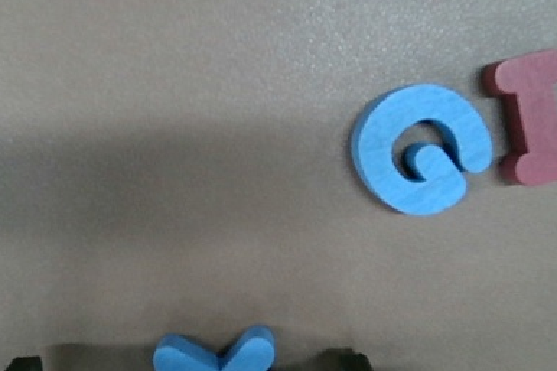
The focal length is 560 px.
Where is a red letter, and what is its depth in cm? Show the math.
Location: (540, 158)
Endpoints: (521, 57), (545, 182)
Size in the image = sqrt((545 - 521)**2 + (182 - 57)**2) = 127 px
Physical size ~ 3.1 cm
Distance from the camera = focal length * physical size / size in the image = 560 * 3.1 / 127 = 13.7 cm
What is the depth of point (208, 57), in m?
0.141
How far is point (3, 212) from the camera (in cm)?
14.7
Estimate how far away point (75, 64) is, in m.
0.142
